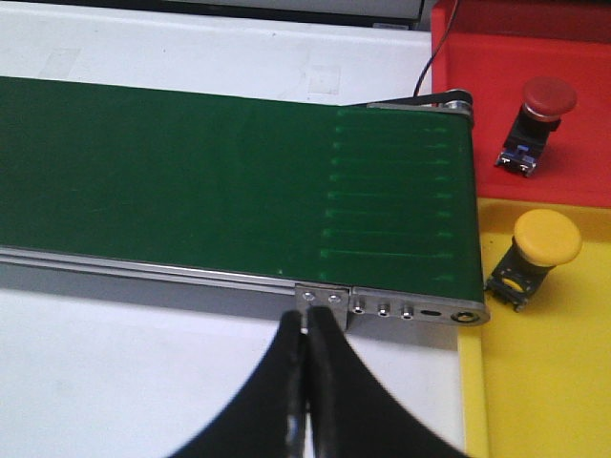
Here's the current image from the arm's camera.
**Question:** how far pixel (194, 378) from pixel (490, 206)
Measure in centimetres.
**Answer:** 25 cm

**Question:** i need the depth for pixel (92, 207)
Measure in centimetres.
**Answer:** 31 cm.

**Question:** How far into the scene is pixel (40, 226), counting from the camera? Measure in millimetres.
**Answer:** Roughly 307 mm.

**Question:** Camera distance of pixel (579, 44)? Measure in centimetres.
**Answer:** Around 49 cm.

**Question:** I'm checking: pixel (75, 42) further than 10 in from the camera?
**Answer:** Yes.

